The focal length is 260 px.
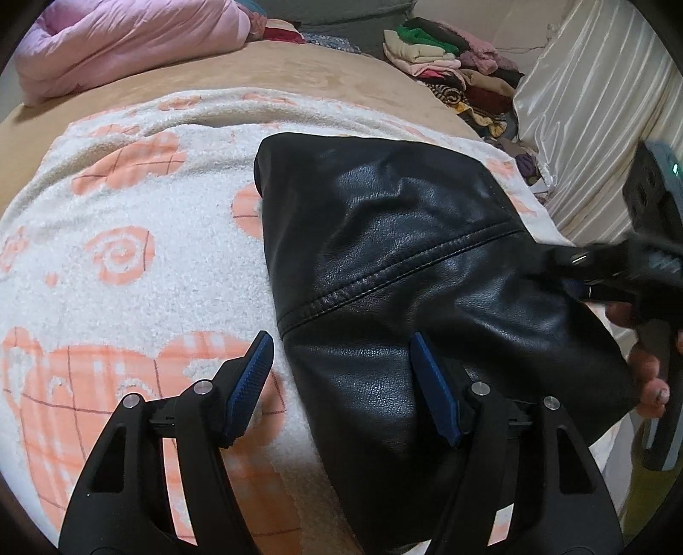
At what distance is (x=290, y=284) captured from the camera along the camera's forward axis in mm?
141

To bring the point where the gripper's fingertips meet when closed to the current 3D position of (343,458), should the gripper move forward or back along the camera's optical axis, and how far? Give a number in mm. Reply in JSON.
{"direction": "back", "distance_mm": 27}

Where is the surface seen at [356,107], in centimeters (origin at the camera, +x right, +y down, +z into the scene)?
(3.5, -33.0, 44.6)

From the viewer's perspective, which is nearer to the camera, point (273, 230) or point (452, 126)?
point (273, 230)

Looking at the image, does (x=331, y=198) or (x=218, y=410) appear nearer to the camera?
(x=218, y=410)

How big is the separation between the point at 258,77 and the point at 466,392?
683 mm

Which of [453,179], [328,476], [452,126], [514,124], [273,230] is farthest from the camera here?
[514,124]

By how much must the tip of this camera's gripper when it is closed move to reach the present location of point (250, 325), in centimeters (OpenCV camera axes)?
(-5.7, -0.2, 3.3)

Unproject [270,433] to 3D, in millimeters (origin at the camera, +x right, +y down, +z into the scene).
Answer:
(-41, 97, 136)

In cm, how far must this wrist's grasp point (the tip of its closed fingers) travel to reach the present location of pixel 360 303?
2.6

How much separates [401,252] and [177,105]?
1.310 ft

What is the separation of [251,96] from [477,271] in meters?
0.41

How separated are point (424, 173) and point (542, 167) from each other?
5.548 ft

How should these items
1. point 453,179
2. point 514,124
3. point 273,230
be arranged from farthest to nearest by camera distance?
point 514,124
point 273,230
point 453,179

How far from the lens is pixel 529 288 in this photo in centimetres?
11.2

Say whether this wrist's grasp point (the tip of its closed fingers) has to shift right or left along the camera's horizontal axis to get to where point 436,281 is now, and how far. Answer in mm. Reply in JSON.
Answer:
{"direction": "right", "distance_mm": 46}

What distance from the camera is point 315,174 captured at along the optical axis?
14.9 centimetres

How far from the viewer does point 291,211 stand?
15.0 cm

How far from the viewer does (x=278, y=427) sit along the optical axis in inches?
5.49

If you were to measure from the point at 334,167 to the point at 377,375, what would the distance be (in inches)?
4.55

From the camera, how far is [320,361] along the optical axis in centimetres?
12.1

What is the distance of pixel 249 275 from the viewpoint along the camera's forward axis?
183 mm

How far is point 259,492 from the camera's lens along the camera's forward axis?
110 millimetres

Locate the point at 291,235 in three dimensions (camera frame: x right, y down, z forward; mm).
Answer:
(-27, -23, 147)

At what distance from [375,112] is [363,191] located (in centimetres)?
45.0

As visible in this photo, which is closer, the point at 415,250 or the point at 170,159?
the point at 415,250

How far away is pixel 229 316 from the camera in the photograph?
16.2cm
